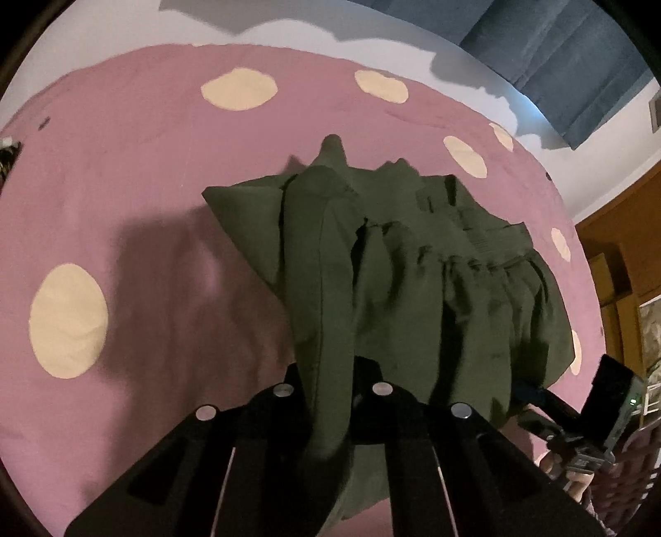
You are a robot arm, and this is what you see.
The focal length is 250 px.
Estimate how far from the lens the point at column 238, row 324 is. about 16.9 cm
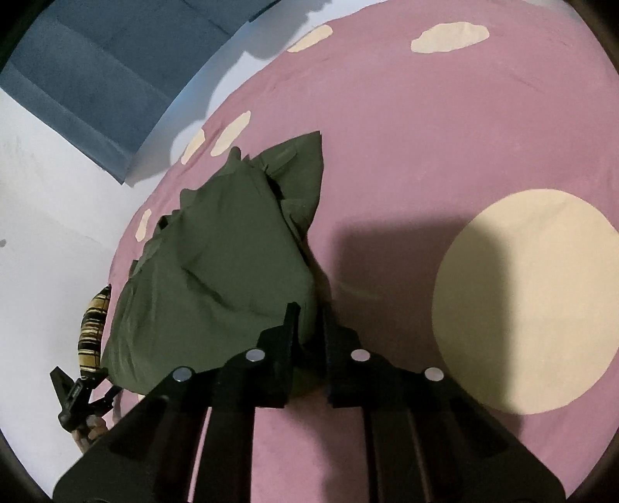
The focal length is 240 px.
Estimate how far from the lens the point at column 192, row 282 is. about 17.9 cm
